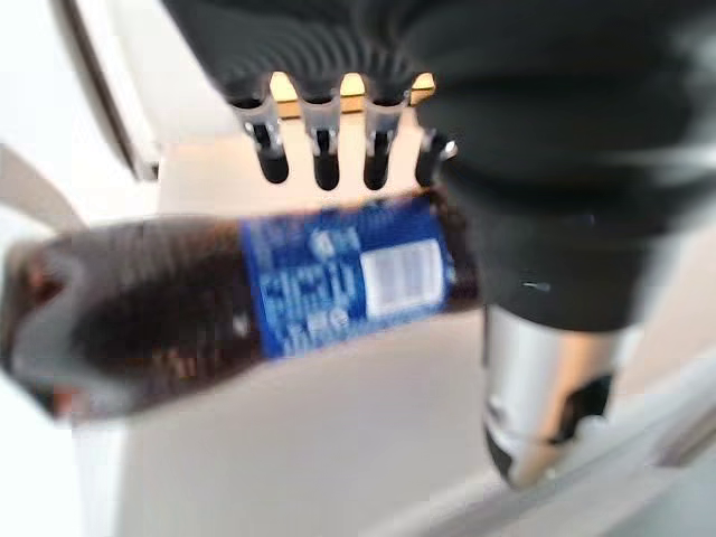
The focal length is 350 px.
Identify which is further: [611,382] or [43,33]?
[43,33]

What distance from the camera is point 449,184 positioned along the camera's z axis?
2.60 inches

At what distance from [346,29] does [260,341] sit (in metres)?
0.089

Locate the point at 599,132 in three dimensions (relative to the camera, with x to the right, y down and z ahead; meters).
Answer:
(0.031, -0.021, 0.047)

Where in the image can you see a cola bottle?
(225, 298)

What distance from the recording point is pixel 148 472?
0.155 metres

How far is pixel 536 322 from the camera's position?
0.222ft

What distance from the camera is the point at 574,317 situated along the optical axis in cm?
6.4

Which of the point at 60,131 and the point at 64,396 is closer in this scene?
the point at 64,396

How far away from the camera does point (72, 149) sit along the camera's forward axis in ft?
0.684

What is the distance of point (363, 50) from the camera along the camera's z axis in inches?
2.88

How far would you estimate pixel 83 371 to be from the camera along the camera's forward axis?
0.097 meters

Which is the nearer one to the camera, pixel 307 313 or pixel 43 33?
pixel 307 313

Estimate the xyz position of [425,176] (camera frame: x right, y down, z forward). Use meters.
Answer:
(0.025, -0.047, 0.148)

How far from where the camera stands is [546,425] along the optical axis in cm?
8.0

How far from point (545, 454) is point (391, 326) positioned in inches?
2.52

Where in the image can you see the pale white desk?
[279,449]

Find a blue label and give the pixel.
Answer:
[347,285]

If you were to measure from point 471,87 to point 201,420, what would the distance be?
18.1 cm

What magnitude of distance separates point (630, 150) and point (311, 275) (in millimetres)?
90
